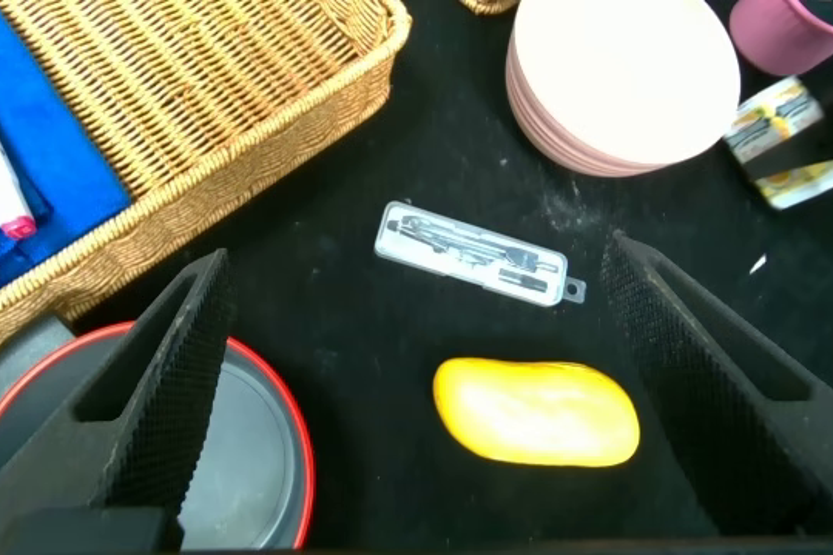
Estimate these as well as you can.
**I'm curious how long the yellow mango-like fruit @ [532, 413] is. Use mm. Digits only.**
111

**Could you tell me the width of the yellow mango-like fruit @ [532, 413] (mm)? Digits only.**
54

